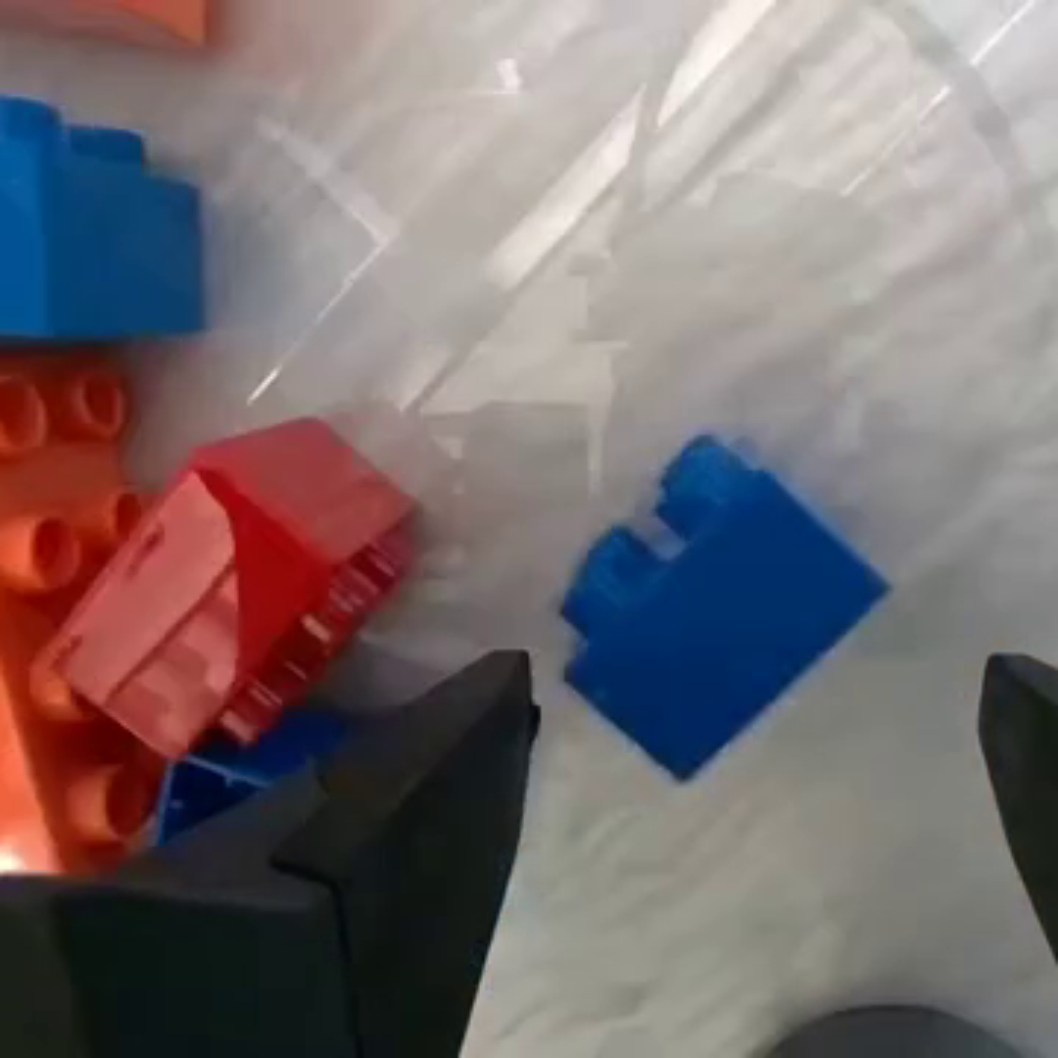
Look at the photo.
Operator: Am I right that the red block at (x=265, y=556) is wider than 4 centimetres? Return a boolean.
Robot: false
Operator: The red block at (x=265, y=556) to the small blue block at (x=213, y=780), how far? Give it in centimetres. Spell it out.
Robot: three centimetres
Operator: Along whichever side is longest, how long is the red block at (x=265, y=556)? Give it in centimetres. Spell it out.
Robot: four centimetres
Operator: Let me know the depth of the small blue block at (x=213, y=780). Give it in centimetres. Spell it out.
Robot: eleven centimetres
